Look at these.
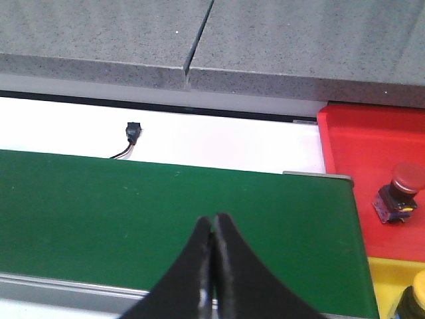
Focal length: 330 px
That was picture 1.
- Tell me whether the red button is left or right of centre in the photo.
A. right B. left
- A
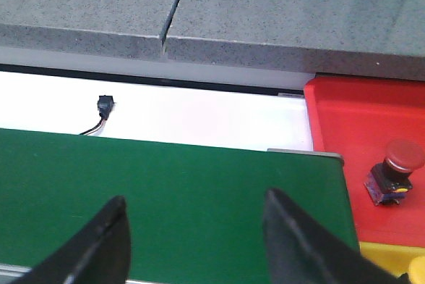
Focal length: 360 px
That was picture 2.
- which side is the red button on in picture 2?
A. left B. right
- B
